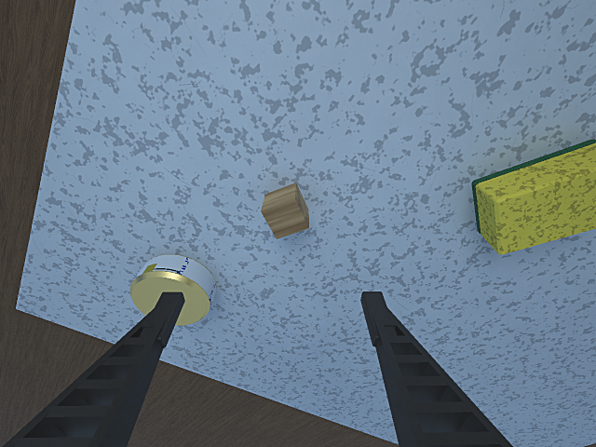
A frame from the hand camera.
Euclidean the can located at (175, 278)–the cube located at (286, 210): 13.8 cm
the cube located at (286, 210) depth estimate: 23.4 cm
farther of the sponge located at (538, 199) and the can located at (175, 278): the can
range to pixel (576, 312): 34.1 cm
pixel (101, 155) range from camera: 24.4 cm
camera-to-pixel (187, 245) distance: 29.8 cm
